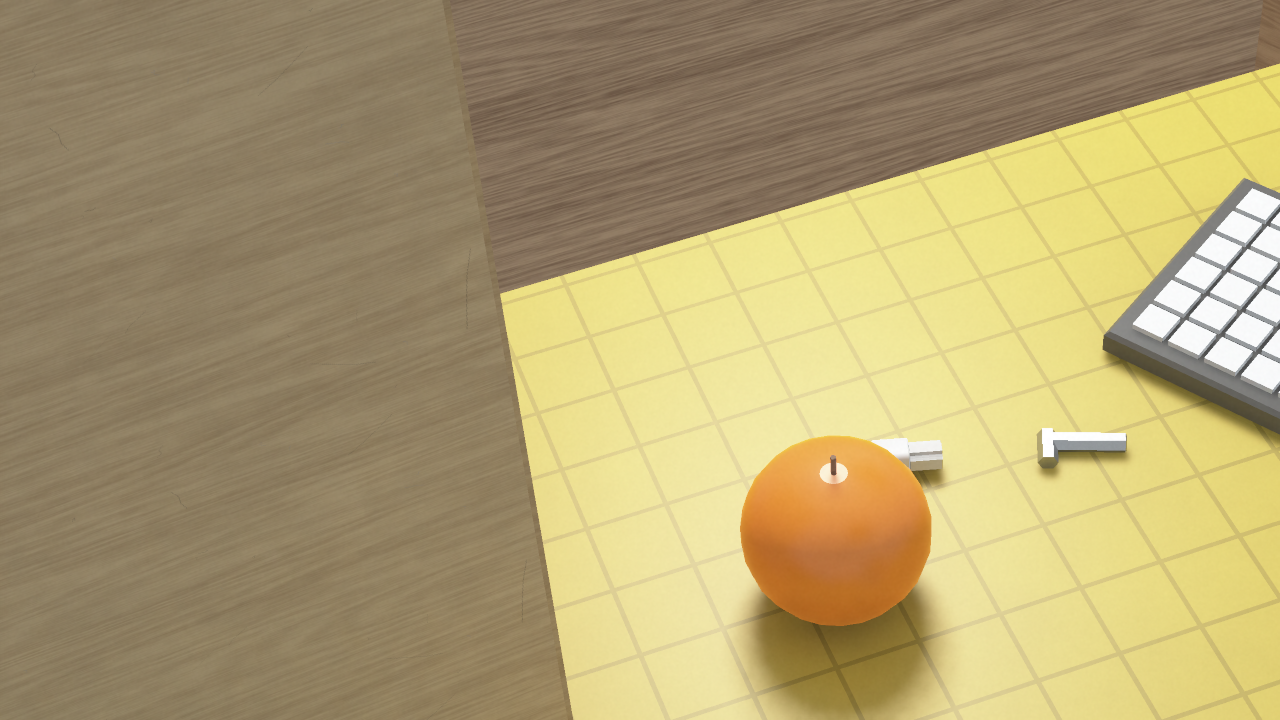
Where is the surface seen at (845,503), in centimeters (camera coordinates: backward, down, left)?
(-104.6, 5.9, -8.5)

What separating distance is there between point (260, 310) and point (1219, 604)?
47.6cm

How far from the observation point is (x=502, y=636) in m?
0.978

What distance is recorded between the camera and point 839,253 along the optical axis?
4.101 feet

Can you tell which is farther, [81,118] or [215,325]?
[215,325]

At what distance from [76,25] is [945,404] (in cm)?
56.5

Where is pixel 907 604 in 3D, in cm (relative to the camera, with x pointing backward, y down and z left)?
(-109.9, 10.6, -11.7)

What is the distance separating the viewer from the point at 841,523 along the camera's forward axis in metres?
1.043

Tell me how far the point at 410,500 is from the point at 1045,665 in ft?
1.033

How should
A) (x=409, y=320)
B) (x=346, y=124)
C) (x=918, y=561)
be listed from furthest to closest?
(x=918, y=561)
(x=409, y=320)
(x=346, y=124)

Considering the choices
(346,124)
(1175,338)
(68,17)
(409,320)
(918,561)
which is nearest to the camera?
(68,17)

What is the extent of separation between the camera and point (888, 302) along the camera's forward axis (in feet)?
4.017

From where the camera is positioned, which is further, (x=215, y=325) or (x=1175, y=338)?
(x=1175, y=338)

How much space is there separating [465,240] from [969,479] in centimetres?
38.8

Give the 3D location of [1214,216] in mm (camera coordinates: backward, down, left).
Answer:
(-1227, -70, -279)

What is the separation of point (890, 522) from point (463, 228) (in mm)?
296

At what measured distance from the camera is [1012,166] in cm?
128.3

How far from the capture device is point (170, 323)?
802 millimetres

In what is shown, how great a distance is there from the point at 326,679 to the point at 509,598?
7.5 centimetres

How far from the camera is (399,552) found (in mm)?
921

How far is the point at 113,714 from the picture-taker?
0.917m

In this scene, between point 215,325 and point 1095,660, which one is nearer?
point 215,325

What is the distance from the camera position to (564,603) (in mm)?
1115
